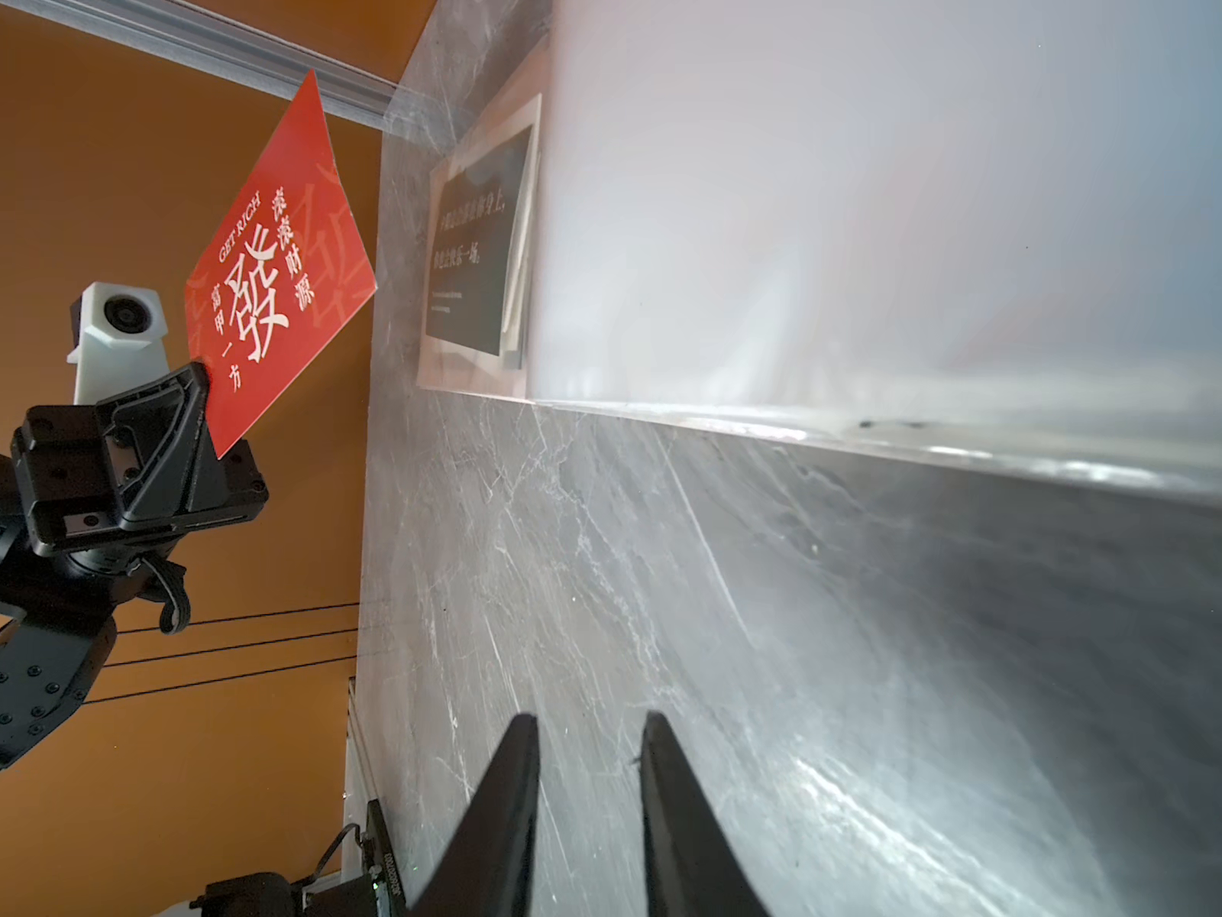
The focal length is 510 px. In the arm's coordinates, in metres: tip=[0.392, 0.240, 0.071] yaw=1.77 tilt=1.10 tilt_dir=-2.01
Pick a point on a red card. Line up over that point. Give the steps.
Red card: at (283, 281)
Going straight down, the gripper lands at: (792, 684)
Gap right in the image ≈ -0.160 m
Gap up in the image ≈ 0.125 m
Image right, in the arm's axes = (cos(yaw), sin(yaw)) = (cos(1.77), sin(1.77)) = (-0.198, 0.980)
Image up, in the arm's axes = (-sin(yaw), cos(yaw)) = (-0.980, -0.198)
Move = gap right × image right + gap up × image up = -0.160 × (-0.198, 0.980) + 0.125 × (-0.980, -0.198) = (-0.091, -0.182) m
New position = tip + move = (0.392, 0.240) + (-0.091, -0.182) = (0.301, 0.058) m
Length of the move = √((-0.091)² + (-0.182)²) = 0.203 m
Lined up already (within 0.02 m)? 0.203 ≥ 0.02, so no
